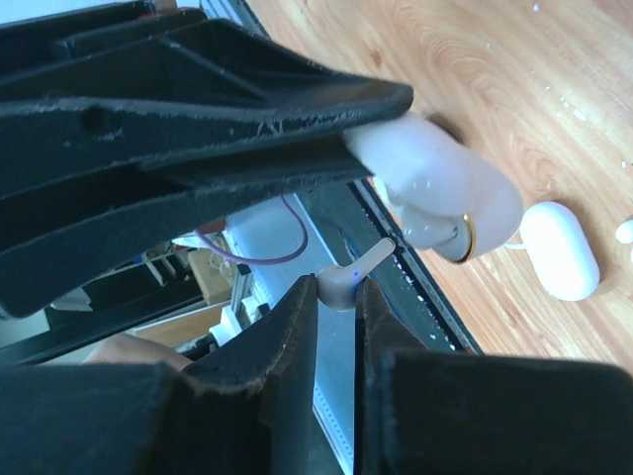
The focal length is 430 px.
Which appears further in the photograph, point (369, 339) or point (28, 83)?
point (28, 83)

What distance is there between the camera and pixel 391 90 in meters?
0.117

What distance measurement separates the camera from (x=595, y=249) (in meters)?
0.258

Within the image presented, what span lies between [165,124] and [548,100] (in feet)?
0.794

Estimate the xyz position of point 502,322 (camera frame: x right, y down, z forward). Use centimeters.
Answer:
(15.9, 7.2, 35.1)

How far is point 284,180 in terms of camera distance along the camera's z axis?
0.123 metres

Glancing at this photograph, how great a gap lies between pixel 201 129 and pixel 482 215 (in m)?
0.078

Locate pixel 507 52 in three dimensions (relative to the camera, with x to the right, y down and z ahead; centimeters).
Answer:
(12.7, -12.2, 27.0)

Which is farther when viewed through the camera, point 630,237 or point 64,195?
point 630,237

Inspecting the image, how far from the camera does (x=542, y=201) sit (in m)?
0.282

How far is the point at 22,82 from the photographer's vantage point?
0.110m

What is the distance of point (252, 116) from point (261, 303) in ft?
3.053

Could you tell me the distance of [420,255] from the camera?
421mm

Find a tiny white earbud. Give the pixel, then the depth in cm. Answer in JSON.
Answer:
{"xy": [357, 271], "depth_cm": 14.3}

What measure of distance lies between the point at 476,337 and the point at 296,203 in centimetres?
34.5

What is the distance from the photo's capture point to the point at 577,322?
0.943 ft

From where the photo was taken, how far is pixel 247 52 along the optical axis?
14.5cm

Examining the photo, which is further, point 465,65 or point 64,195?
point 465,65
